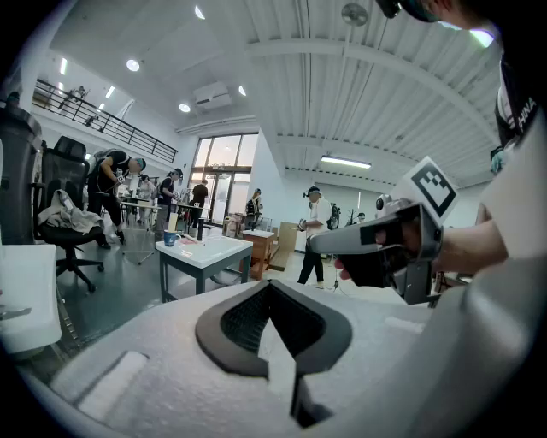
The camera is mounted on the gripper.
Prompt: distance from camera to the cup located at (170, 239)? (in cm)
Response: about 65.0 centimeters

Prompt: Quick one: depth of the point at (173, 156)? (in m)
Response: about 5.401 meters

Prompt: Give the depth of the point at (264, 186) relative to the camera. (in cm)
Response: about 461.6 centimeters

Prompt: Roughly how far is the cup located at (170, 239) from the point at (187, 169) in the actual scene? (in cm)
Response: about 655.3 centimeters

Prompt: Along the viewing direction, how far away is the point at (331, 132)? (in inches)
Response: about 85.4 inches

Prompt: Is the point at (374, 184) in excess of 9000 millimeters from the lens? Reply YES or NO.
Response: NO

